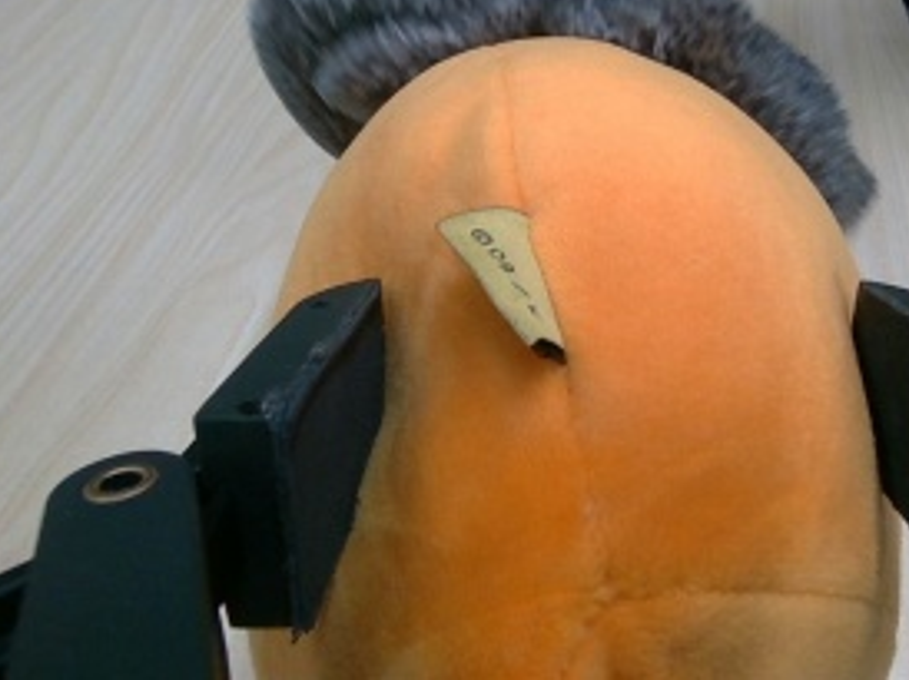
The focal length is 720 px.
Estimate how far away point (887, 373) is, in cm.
8.8
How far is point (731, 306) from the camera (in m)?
0.082
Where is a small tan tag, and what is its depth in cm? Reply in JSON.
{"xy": [489, 233], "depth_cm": 8.2}
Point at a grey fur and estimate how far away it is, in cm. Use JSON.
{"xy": [366, 14], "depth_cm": 13.4}
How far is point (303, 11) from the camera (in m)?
0.135
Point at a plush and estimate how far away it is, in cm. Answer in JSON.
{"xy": [625, 522], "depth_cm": 7.6}
